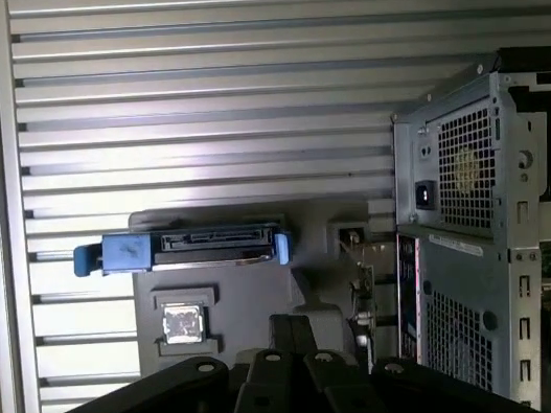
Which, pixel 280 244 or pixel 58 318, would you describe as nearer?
pixel 280 244

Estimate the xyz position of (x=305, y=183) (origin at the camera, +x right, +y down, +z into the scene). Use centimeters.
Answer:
(2.7, -2.1, 37.9)

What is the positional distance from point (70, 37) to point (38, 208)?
0.519 feet

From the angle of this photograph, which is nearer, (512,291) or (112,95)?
(512,291)

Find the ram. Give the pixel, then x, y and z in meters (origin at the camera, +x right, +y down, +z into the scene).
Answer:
[361, 279], at (0.069, 0.059, 0.335)

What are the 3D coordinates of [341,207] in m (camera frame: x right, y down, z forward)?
(0.059, 0.001, 0.379)

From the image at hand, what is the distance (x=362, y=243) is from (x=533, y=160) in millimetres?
132

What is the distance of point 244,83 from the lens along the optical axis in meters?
0.374

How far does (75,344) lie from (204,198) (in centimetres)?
18.3

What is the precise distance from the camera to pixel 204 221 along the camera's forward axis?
37.5 cm

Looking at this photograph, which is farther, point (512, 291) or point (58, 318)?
point (58, 318)

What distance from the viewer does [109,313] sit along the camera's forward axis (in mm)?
374

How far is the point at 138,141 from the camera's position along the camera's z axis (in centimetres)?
37.1

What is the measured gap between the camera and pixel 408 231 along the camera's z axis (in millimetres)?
350

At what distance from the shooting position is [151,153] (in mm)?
372

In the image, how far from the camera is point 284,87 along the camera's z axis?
376 millimetres

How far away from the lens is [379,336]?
385mm
